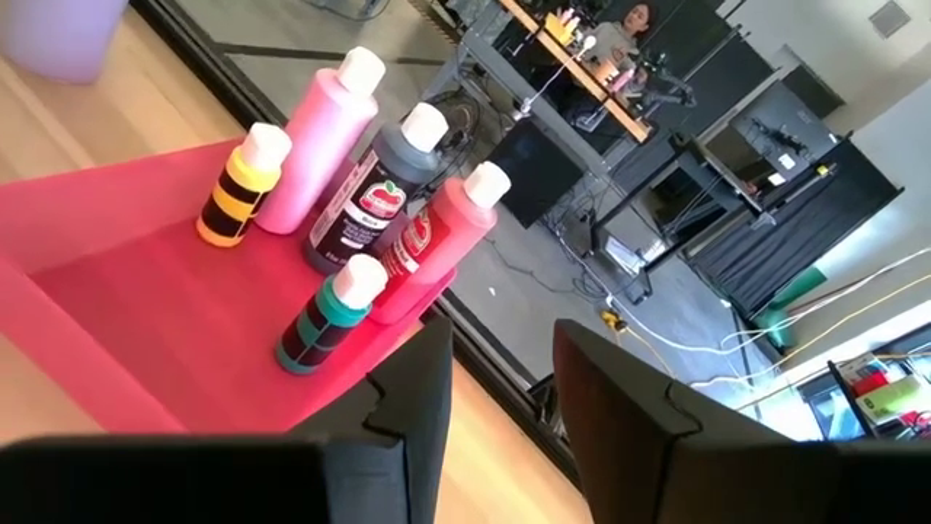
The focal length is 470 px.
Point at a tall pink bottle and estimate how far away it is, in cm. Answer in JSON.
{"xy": [338, 109], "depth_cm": 32.6}
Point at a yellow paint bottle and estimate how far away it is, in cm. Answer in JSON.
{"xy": [250, 175], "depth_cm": 31.5}
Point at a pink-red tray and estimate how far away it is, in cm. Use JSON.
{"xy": [147, 313], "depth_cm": 28.8}
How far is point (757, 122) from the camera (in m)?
2.662
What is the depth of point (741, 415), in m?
0.064
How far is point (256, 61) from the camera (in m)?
2.260
